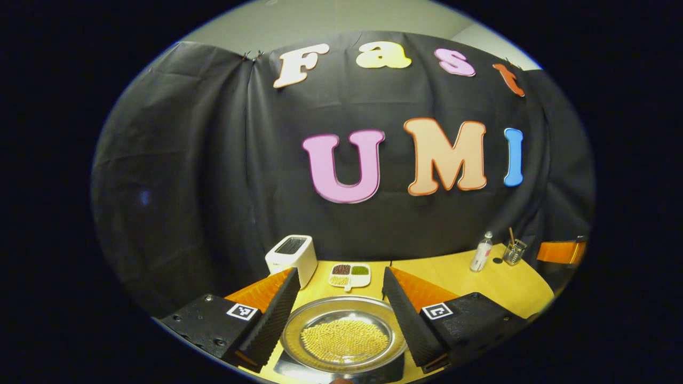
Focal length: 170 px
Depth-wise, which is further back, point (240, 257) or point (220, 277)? Point (240, 257).
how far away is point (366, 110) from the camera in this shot Around 21.0 in.
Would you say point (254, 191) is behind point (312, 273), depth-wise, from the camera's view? Yes.
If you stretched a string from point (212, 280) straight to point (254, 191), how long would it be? Around 19.1 in.
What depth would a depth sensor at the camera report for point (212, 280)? Around 17.7 in.
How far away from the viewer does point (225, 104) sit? Around 20.2 in.
